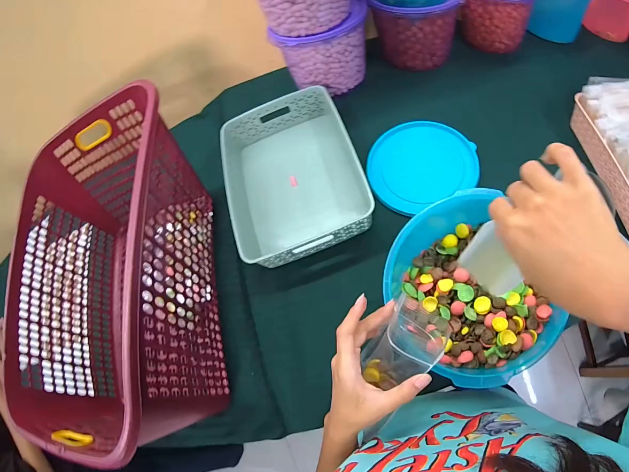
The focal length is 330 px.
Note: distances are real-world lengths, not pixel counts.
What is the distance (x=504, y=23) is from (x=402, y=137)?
0.391 m

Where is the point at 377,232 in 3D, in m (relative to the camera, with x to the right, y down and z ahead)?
(0.108, -0.006, 0.557)

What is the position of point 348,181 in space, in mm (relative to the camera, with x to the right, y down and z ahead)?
(60, -100, 592)

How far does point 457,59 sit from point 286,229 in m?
0.509

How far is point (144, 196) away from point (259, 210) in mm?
272

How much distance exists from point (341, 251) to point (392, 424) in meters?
0.310

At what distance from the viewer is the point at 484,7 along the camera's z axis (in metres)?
0.535

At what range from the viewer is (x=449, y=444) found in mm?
236

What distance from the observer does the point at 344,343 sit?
279mm

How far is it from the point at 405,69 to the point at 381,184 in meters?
0.280

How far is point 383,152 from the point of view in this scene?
57.7 centimetres

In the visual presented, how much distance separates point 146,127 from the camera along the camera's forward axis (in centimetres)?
40.3

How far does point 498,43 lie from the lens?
53.7cm

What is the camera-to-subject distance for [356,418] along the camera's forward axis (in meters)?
0.268

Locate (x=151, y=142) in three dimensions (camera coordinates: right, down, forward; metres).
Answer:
(-0.232, -0.121, 0.401)

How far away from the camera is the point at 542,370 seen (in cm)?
97.8

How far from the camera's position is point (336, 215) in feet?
1.888

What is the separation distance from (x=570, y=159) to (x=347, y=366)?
0.238m
